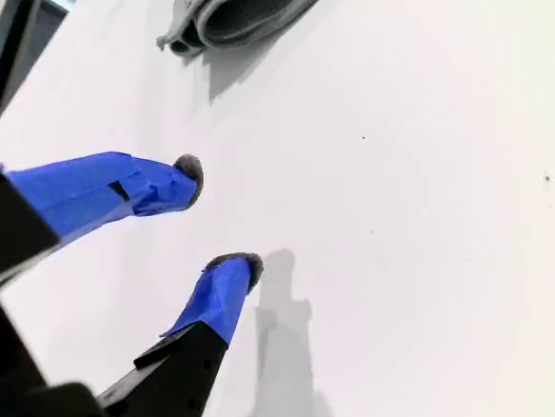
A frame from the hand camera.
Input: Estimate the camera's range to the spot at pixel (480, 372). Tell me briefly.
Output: Around 9.8 cm.
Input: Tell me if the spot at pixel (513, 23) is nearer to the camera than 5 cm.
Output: No.
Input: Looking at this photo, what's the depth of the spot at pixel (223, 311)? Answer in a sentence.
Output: That's 10.9 cm.
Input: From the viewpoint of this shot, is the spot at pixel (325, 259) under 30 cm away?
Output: Yes.
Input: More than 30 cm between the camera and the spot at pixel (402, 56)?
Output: No.
